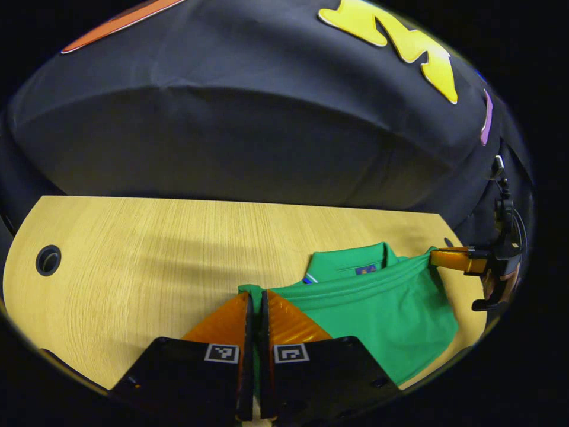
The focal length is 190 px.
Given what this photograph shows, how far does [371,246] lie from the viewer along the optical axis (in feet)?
0.856

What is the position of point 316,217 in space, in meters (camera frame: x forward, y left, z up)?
(0.292, -0.051, -0.007)

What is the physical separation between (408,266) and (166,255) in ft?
1.061

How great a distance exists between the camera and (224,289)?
0.160m

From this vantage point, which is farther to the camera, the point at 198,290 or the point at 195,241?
the point at 195,241

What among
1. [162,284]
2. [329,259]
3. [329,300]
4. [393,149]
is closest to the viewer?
[162,284]

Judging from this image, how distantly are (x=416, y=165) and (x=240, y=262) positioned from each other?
1.188 feet

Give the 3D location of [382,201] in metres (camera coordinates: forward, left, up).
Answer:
(0.357, -0.205, 0.028)

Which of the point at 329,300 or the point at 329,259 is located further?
the point at 329,259

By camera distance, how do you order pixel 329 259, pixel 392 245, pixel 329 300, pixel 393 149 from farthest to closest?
pixel 392 245, pixel 393 149, pixel 329 259, pixel 329 300

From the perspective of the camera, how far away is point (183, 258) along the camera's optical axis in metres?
0.171

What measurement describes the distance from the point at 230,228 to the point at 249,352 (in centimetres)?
17.9

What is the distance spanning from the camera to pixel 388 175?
29.7 centimetres

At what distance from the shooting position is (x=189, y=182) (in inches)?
8.96

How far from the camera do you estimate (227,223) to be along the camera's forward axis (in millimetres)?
230

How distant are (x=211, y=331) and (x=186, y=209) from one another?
7.57 inches

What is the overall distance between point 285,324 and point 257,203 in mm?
214

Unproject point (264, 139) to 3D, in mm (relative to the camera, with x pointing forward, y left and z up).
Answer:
(205, 21, 99)

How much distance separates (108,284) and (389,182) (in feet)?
1.461

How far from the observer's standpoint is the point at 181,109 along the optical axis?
0.149 meters

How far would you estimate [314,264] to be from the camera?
0.206 metres

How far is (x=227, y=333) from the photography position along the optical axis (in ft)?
0.260

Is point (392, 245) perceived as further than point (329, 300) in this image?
Yes
